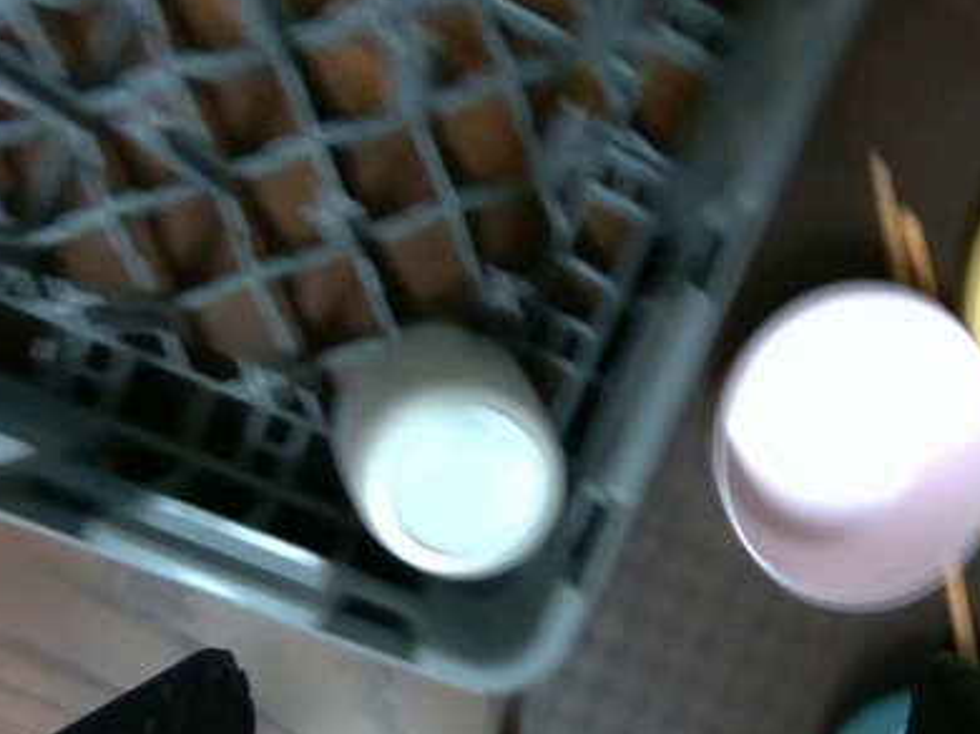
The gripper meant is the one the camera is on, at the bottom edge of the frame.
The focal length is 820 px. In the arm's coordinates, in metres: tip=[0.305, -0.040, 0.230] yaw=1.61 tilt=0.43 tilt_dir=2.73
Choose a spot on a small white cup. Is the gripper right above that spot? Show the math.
Small white cup: pixel (448, 453)
Going straight down, the gripper lands at: (468, 502)
Gap right in the image ≈ -0.005 m
Gap up in the image ≈ 0.014 m
Image right, in the arm's axes = (cos(yaw), sin(yaw)) = (cos(1.61), sin(1.61)) = (-0.039, 0.999)
Image up, in the arm's axes = (-sin(yaw), cos(yaw)) = (-0.999, -0.039)
Move = gap right × image right + gap up × image up = -0.005 × (-0.039, 0.999) + 0.014 × (-0.999, -0.039) = (-0.014, -0.006) m
Target = tip + move = (0.305, -0.040) + (-0.014, -0.006) = (0.291, -0.046) m
Distance to move = √((-0.014)² + (-0.006)²) = 0.015 m
Lined up (within 0.02 m)? 0.015 < 0.02, so yes
